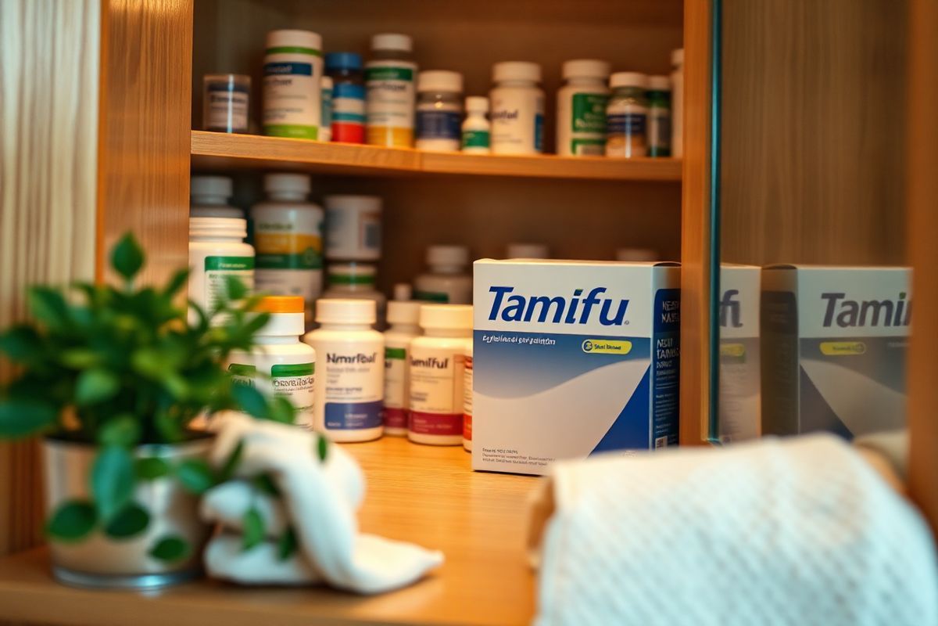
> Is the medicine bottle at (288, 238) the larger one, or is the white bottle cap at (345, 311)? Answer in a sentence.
Between the medicine bottle at (288, 238) and the white bottle cap at (345, 311), the one that would be longer end to end is the medicine bottle.
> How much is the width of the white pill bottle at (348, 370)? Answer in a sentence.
A grasp on the white pill bottle at (348, 370) requires a jaw opening of about 50 millimeters.
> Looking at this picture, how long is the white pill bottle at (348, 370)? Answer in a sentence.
End to end, the white pill bottle at (348, 370) spans about 103 millimeters.
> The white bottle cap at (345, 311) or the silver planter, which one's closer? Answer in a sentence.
In this photo, of the silver planter and the white bottle cap at (345, 311), the one closer to the camera is the silver planter.
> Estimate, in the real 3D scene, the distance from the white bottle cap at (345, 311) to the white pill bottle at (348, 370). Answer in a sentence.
Going straight from the white bottle cap at (345, 311) to the white pill bottle at (348, 370) covers 45 millimeters.
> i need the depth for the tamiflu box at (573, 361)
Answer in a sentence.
By my estimate, the tamiflu box at (573, 361) is 1050 millimeters from the camera.
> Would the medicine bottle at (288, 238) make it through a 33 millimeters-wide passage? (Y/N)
N.
